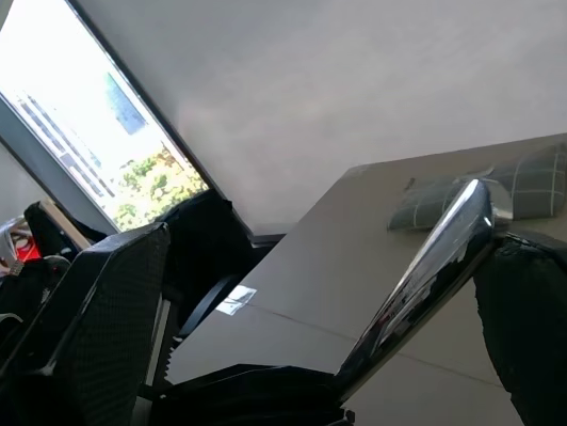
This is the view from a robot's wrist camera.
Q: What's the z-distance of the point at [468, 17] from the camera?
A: 72.7 cm
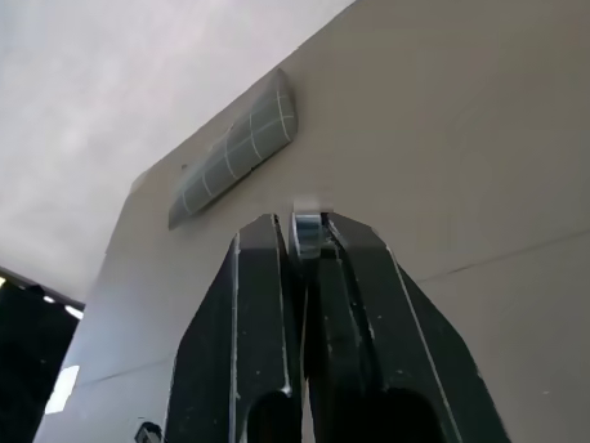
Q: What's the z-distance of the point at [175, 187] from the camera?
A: 64.4 cm
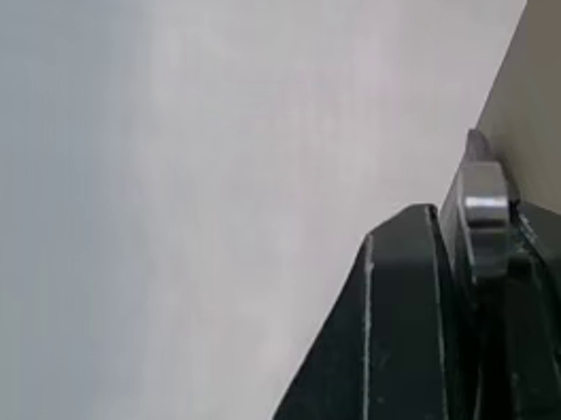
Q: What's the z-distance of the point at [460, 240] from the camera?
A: 8.0 cm
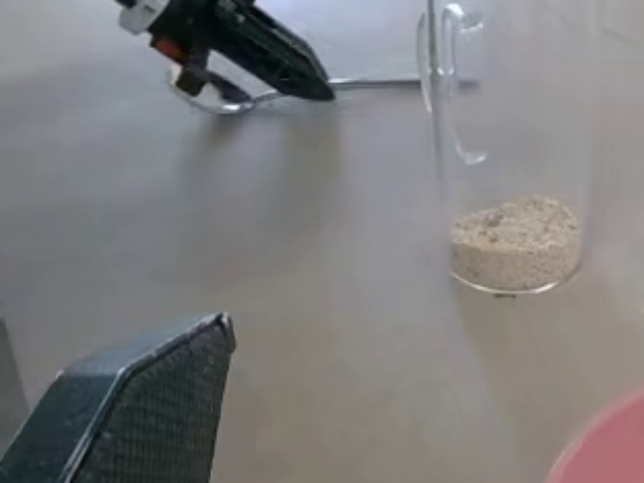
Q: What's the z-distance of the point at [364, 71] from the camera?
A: 52.7 cm
